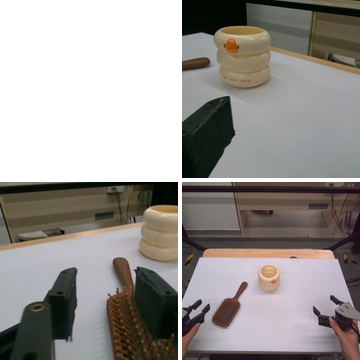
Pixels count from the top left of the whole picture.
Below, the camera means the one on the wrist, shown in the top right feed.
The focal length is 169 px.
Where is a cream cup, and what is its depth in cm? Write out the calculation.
Position in the image: (242, 58)
Opposite edges: (217, 56), (270, 56)
Size in pixels = 270 − 217 = 53 px
True size ≈ 9.7 cm
Distance = focal length × true size ÷ size in pixels = 169 × 9.7 ÷ 53 = 30.9 cm
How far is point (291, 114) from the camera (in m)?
0.267
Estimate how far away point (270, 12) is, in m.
1.595
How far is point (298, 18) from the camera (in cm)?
148.9
